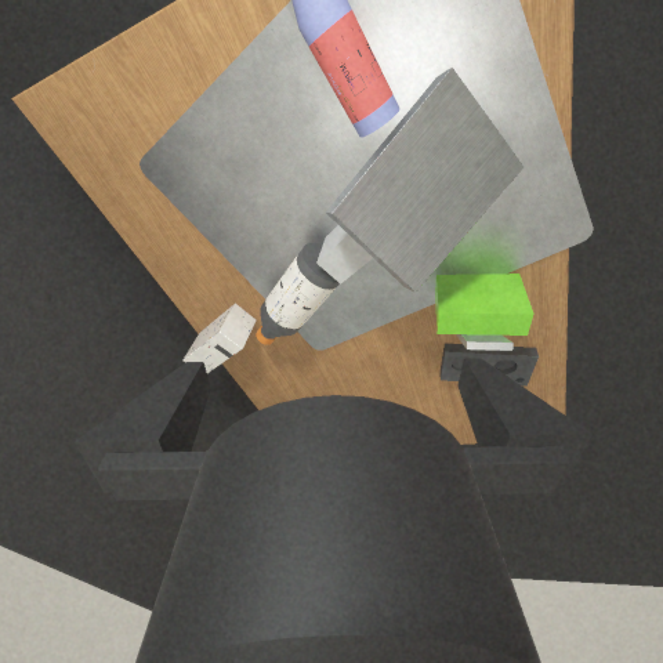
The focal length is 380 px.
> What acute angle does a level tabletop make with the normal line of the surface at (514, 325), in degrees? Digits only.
90
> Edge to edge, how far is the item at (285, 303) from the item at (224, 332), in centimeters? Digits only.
1.4
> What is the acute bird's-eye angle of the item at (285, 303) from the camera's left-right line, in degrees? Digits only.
57
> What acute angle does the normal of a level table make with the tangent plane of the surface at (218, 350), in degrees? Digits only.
90
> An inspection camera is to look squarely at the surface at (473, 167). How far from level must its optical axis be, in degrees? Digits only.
57
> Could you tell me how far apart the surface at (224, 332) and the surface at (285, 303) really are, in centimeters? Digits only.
12.3
